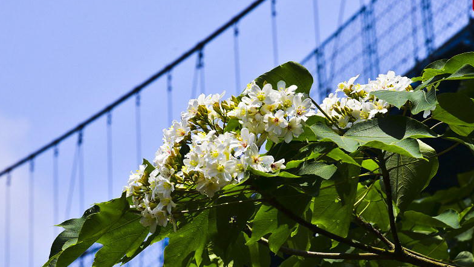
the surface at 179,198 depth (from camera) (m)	1.30
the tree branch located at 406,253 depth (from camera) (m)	1.39
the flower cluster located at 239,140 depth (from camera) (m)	1.27
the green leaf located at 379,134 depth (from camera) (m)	1.26
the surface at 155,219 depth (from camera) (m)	1.28
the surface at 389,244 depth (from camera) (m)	1.40
